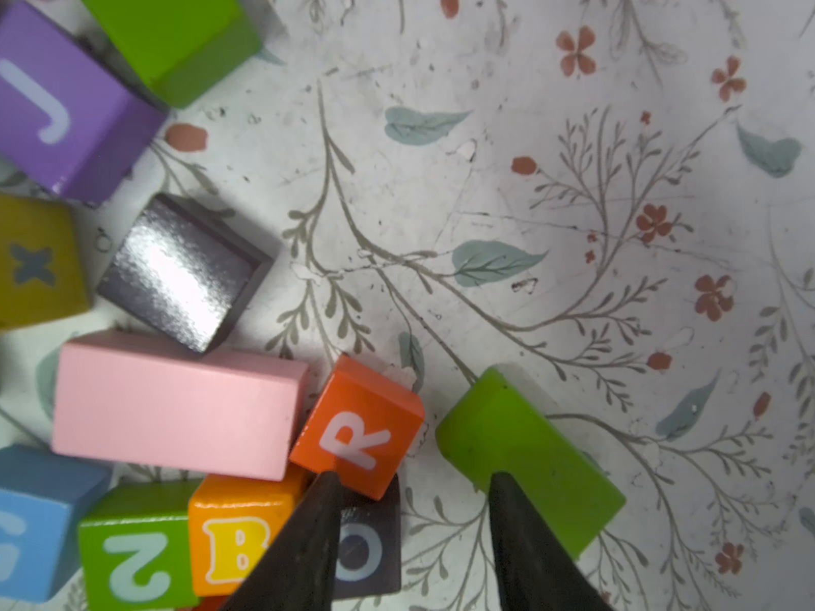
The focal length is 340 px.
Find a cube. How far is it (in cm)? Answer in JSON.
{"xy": [36, 98], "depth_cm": 8.0}
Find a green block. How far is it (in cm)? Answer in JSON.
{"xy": [135, 529], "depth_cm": 9.6}
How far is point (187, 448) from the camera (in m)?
0.10
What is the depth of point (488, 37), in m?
0.10
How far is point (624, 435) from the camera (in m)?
0.13
